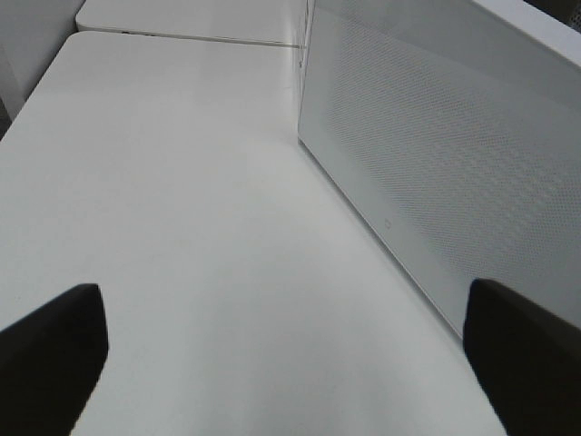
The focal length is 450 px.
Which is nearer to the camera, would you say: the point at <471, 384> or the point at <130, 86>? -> the point at <471, 384>
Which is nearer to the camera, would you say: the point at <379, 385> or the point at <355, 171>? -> the point at <379, 385>
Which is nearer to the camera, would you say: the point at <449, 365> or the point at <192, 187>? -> the point at <449, 365>
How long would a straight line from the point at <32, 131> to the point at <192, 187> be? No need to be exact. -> 8 in
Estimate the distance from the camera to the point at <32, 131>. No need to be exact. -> 21 in
